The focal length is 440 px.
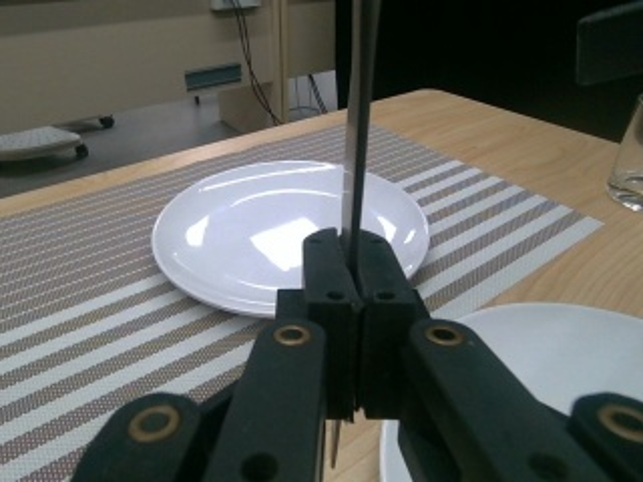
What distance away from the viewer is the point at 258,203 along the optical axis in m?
0.369

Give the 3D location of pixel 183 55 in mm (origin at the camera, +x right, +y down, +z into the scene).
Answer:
(-451, -607, 1396)

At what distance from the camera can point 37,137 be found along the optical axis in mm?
1681

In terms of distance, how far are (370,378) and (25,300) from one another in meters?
0.286

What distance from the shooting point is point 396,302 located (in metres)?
0.066

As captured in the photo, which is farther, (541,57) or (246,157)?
(541,57)

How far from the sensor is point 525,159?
0.462 metres

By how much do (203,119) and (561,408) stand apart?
7.254ft

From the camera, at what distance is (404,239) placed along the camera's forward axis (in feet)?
1.047

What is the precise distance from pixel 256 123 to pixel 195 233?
1643 millimetres

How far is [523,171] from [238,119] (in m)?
1.742

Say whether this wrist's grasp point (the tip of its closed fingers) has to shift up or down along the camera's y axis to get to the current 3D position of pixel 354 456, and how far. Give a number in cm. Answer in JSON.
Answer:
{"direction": "down", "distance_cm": 9.1}

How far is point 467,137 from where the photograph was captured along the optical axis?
0.507 m

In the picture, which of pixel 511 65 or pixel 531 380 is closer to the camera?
pixel 531 380

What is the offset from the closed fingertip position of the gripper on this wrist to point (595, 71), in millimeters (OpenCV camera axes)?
(102, -73, 59)

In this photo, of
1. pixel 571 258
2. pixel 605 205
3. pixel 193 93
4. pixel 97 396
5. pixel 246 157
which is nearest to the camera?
pixel 97 396

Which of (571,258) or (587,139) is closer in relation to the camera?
(571,258)

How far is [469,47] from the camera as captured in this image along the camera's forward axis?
4.592 ft

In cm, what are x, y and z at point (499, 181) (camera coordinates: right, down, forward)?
(16.7, -5.6, 41.9)

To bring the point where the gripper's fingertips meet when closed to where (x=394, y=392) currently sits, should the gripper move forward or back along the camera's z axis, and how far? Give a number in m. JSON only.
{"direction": "back", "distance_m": 0.043}

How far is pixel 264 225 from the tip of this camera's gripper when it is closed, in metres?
0.235

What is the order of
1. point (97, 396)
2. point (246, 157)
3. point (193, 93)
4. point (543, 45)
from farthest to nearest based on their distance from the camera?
point (193, 93) → point (543, 45) → point (246, 157) → point (97, 396)

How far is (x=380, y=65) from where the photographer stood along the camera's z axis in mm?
1477

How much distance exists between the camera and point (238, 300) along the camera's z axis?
0.855 feet

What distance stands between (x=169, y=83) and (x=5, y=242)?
1.239 m

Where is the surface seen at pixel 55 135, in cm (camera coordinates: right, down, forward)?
(-108.3, -42.9, 170.6)

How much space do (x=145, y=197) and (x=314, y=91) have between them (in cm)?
162.5
